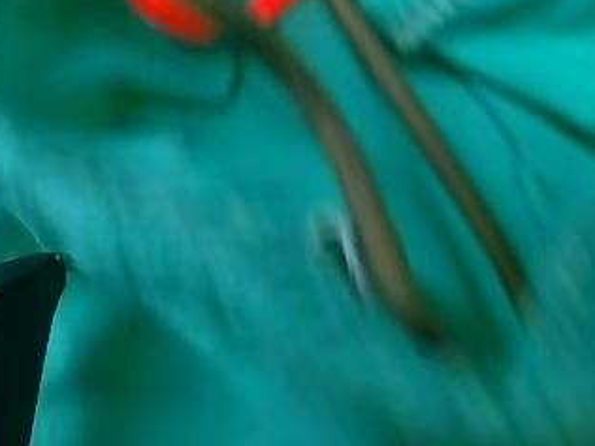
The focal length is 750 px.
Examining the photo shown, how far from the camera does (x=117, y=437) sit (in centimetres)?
10.0

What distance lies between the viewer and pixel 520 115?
0.357ft

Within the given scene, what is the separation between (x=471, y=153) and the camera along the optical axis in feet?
0.361

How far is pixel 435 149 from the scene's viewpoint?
10.8 cm

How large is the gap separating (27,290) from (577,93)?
7.7cm

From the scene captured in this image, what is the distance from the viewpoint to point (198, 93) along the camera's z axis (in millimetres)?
114

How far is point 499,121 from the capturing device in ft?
0.360

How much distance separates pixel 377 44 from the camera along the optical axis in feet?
0.374

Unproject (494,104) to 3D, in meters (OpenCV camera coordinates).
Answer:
(0.029, -0.017, 0.110)

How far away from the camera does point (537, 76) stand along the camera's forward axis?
0.108 m

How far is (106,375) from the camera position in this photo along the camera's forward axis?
0.100 m

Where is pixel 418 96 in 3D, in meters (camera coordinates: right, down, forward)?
(0.018, -0.019, 0.112)

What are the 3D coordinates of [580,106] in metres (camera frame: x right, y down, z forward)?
(0.039, -0.016, 0.105)
